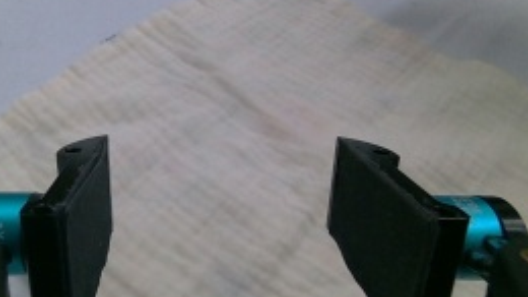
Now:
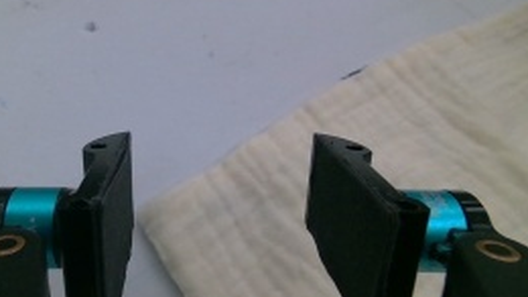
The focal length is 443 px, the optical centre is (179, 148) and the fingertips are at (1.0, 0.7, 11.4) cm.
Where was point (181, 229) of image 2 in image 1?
out of view
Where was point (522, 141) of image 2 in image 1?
[234, 64]
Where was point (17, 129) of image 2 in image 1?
out of view
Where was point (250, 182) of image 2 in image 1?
[22, 123]
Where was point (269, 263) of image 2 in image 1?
[37, 175]
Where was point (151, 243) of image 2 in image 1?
out of view
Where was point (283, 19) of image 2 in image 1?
[57, 8]
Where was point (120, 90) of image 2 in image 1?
out of view
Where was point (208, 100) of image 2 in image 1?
out of view
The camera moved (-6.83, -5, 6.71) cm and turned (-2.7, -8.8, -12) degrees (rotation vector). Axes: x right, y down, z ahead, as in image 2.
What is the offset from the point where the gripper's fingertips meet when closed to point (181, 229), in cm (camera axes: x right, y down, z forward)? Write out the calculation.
Match in image 1: out of view, so can't triangulate
Depth by eye ≈ 15.8 cm
Right of the camera = (x - centre x) * depth / focal length = (181 - 179) * 15.8 / 443 = 0.1 cm
Down from the camera = (y - centre y) * depth / focal length = (229 - 148) * 15.8 / 443 = 2.9 cm
From the fingertips = (right, down, depth) - fingertips = (0.1, 2.9, 15.8) - (1.0, 0.7, 11.4) = (-0.9, 2.2, 4.4) cm
Would closing now pinch that exact spot? no
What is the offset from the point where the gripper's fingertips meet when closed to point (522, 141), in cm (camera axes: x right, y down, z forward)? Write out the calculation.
Match in image 1: (234, 64)
Lens distortion: small
Corrected for the turn = (234, 64) rotated by (2.7, 8.8, 12) degrees = (325, 60)
Shift in x = 325 - 522 = -197 px
Pixels from centre = 325 - 179 = 146 px
Depth = (focal length * move right - pixels from centre * move ahead) / shift = (443 * (-6.83) - 146 * 6.71) / (-197) = (-3025.69 - 979.66) / (-197) = -4005.35 / (-197) = 20.3 cm
Right of the camera ≈ 15.9 cm
Down from the camera ≈ -0.3 cm
From the fingertips = (right, down, depth) - fingertips = (15.9, -0.3, 20.3) - (1.0, 0.7, 11.4) = (14.9, -1.0, 8.9) cm
Would closing now pinch that exact spot? no
